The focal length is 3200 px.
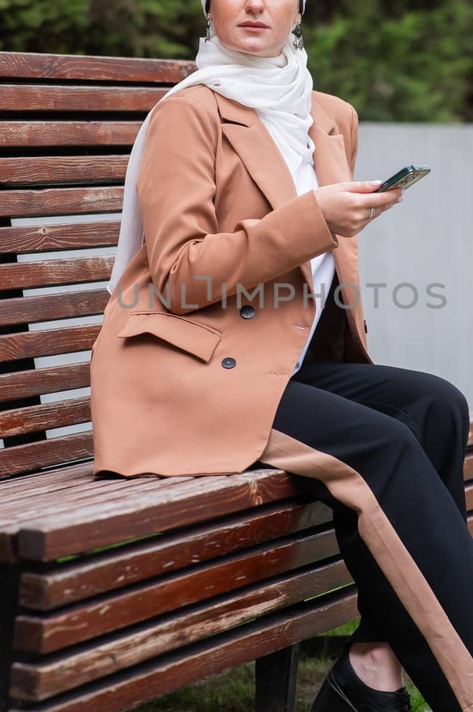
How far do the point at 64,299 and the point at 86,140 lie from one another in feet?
1.54

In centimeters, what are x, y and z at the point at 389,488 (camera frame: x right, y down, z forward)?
(30, 26, 631)

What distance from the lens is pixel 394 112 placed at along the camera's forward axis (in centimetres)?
1597

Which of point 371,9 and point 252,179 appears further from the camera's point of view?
point 371,9

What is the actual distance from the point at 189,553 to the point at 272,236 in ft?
2.76

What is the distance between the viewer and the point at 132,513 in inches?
217

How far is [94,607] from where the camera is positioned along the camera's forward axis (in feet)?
17.5

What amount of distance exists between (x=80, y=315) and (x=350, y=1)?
725 centimetres

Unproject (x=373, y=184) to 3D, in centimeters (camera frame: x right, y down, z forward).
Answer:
(28, -35, 648)

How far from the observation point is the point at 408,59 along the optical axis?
630 inches

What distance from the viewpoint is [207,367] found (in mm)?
6484

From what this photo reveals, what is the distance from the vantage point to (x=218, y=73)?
7053 millimetres

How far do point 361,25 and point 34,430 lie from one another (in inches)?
309

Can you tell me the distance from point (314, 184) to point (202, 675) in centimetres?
161

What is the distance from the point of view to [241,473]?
20.8ft

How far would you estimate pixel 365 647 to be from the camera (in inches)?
262

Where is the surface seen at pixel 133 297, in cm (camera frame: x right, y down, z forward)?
(-22, -12, 669)

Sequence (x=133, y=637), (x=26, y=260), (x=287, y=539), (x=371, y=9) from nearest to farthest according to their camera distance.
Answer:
(x=133, y=637) < (x=287, y=539) < (x=26, y=260) < (x=371, y=9)

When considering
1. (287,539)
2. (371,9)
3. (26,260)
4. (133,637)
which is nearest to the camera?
(133,637)

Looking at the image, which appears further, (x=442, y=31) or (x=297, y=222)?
(x=442, y=31)

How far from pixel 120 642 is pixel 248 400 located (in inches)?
42.5

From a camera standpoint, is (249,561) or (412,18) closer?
(249,561)

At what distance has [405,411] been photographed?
274 inches
